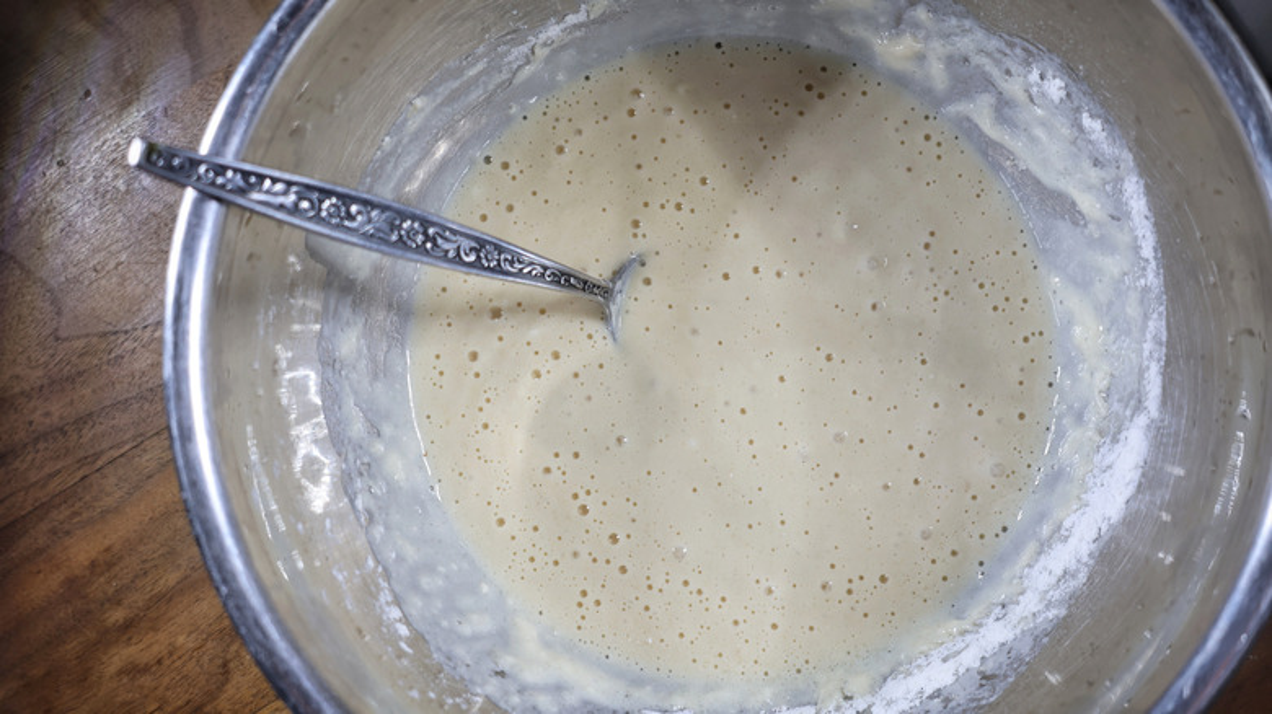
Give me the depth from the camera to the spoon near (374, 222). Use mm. 315mm
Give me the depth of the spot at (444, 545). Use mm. 385mm
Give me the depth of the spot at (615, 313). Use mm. 385mm
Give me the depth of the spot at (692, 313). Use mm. 385mm
